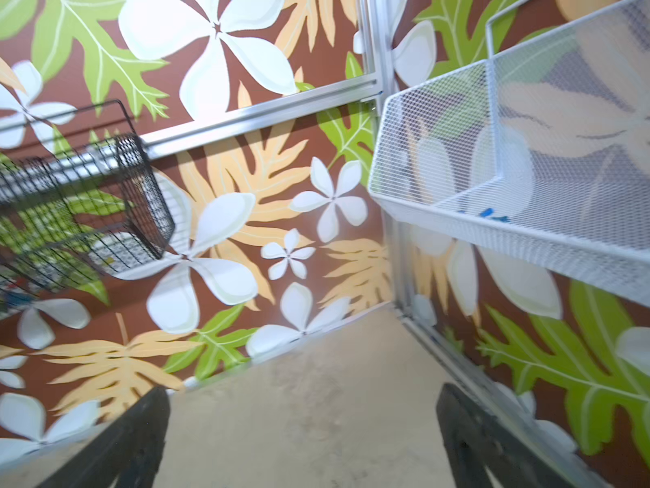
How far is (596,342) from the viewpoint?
0.923 ft

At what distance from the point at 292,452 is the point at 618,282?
0.37 meters

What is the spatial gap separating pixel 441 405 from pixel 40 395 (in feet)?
2.13

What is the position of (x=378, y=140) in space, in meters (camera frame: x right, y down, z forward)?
(0.050, -0.090, 0.263)

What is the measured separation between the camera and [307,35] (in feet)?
1.31

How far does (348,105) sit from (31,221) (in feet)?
1.62

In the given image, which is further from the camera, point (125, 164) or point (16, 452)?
point (16, 452)

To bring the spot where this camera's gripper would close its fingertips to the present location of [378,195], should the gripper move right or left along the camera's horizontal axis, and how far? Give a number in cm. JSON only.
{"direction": "right", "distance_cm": 5.7}

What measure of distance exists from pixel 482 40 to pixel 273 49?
262 millimetres

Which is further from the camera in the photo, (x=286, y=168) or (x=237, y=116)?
(x=286, y=168)

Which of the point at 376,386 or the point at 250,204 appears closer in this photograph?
the point at 376,386

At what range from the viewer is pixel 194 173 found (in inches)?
15.80

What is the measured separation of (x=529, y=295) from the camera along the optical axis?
333mm

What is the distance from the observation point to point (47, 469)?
0.39 meters

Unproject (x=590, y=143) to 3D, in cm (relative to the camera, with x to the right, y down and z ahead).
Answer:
(20.3, -7.2, 23.0)

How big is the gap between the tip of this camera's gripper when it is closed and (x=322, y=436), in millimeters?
332

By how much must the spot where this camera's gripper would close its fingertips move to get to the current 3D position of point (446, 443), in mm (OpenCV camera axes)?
(48, 11, -1)

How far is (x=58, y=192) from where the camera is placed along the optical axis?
1.103ft

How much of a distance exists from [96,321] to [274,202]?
347mm

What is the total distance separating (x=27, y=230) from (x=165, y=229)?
18.0 cm

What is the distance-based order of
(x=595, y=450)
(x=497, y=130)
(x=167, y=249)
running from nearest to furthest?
(x=497, y=130)
(x=595, y=450)
(x=167, y=249)

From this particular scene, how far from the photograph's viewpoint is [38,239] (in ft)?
1.16

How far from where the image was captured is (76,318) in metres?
0.41

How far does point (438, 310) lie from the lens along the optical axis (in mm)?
532

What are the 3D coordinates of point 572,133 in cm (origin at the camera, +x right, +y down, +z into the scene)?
(19.8, -8.3, 23.9)

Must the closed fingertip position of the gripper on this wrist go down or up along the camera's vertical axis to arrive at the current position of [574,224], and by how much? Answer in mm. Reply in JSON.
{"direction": "up", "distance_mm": 66}

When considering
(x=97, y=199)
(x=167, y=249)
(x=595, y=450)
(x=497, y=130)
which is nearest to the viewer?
(x=497, y=130)
